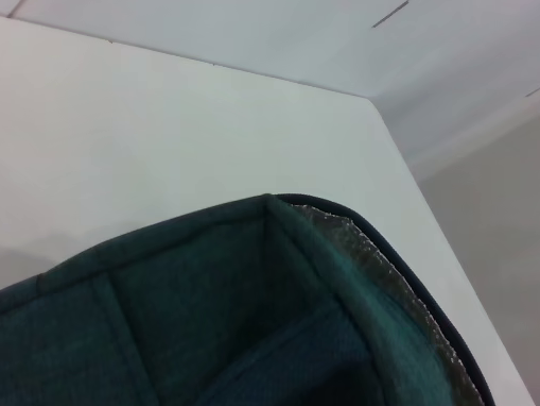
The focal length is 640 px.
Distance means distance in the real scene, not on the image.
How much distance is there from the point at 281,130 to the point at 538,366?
1194mm

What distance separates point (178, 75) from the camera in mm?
552

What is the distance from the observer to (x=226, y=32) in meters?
0.558

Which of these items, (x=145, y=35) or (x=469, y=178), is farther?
(x=469, y=178)

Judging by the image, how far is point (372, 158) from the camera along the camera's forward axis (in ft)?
2.673

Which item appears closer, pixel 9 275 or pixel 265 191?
pixel 9 275

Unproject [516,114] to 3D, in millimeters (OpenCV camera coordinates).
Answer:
(507, -183, 1375)

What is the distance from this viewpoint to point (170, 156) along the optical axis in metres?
0.492

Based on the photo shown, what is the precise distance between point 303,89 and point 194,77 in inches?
8.02

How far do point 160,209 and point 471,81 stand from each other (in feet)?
2.311

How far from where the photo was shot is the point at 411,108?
3.365 ft

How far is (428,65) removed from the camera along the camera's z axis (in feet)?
2.837

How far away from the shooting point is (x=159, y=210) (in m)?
0.455

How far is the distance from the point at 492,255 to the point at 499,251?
0.70 inches

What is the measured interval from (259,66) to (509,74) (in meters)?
0.575

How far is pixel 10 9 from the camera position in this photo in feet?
1.353

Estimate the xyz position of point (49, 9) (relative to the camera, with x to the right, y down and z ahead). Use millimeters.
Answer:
(-147, -129, 429)

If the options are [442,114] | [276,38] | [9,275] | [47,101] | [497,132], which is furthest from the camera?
[497,132]

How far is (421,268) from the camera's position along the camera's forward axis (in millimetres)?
783

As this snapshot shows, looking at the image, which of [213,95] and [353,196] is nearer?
[213,95]

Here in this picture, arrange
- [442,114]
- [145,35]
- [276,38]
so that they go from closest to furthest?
[145,35] < [276,38] < [442,114]

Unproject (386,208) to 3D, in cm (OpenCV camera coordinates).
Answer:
(13.9, 0.7, 77.9)

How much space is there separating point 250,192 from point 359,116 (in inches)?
12.93
